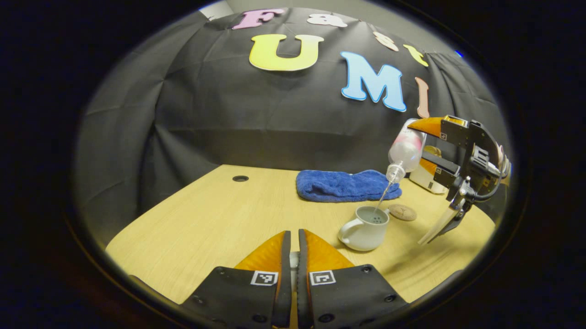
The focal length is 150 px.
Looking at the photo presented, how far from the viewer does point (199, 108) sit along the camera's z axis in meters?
0.500

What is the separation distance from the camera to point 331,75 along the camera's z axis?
0.507 m

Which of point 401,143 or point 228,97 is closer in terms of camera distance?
point 401,143

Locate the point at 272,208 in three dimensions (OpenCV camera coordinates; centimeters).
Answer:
(-5.2, 10.8, 34.1)

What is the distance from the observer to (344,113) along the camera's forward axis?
565 mm

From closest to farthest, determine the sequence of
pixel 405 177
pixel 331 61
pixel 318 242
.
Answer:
1. pixel 318 242
2. pixel 331 61
3. pixel 405 177

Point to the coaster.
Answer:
(402, 212)

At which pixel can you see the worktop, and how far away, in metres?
(206, 219), 0.253 metres

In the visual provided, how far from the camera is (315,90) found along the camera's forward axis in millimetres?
531

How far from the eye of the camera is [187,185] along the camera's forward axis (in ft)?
2.031

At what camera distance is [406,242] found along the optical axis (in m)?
0.204

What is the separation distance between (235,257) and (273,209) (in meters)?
0.171

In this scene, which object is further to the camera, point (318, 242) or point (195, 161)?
point (195, 161)

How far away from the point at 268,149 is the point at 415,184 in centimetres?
75.2

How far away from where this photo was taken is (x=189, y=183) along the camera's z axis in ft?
2.027

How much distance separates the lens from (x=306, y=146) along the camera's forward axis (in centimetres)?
60.9

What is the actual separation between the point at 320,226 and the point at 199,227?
9.78 inches

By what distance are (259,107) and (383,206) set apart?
607 mm

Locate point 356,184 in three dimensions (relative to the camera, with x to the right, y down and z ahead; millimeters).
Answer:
(205, 57, 445)
